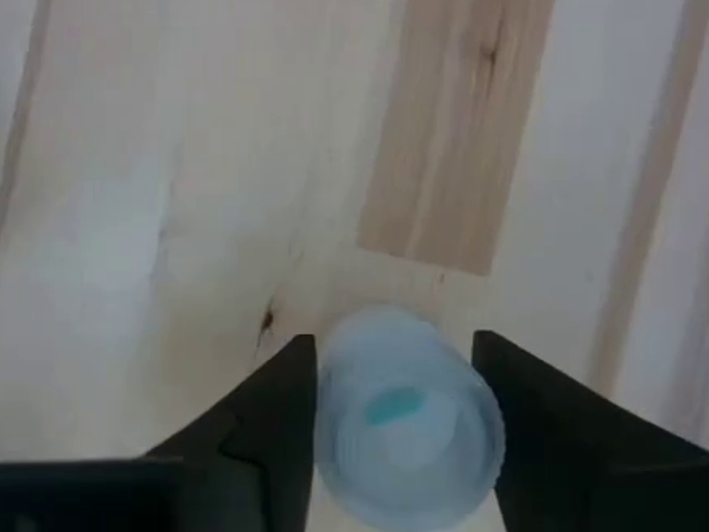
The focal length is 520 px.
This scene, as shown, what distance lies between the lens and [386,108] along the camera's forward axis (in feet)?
0.455

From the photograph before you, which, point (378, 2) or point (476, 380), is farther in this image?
point (378, 2)

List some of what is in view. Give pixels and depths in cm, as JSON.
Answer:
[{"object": "light-blue cap", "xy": [405, 417], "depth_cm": 8.5}]

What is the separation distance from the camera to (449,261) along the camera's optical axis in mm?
142

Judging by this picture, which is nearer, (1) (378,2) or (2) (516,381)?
(2) (516,381)

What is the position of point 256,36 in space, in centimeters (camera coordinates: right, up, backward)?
(-2.6, 6.0, -13.5)

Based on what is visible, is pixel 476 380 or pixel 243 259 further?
pixel 243 259

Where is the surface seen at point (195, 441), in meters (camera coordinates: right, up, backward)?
(-0.019, -0.021, -0.063)

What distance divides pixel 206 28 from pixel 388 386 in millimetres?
105

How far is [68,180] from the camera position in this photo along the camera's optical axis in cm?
13.4

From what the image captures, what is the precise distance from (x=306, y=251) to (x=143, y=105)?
0.057 m

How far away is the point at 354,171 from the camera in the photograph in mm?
139

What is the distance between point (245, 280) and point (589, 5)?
0.118 meters

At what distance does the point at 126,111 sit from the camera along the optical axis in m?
0.134

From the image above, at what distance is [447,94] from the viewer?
139mm

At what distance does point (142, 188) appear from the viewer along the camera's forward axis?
5.34 inches

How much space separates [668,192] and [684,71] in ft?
0.108

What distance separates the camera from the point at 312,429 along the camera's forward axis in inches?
3.59
